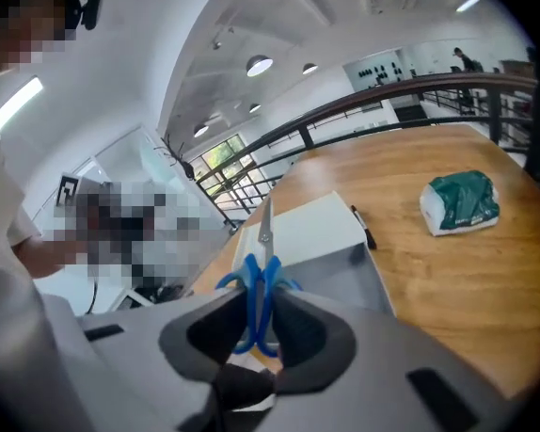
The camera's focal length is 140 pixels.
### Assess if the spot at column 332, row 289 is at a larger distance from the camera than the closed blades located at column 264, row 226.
Yes

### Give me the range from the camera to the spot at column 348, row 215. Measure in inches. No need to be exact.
9 inches

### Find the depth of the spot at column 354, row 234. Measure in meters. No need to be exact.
0.20 meters

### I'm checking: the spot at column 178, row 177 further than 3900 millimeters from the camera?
No

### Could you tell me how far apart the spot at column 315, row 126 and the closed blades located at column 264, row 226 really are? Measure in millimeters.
6759 millimeters

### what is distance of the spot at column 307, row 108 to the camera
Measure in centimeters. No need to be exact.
505 centimeters

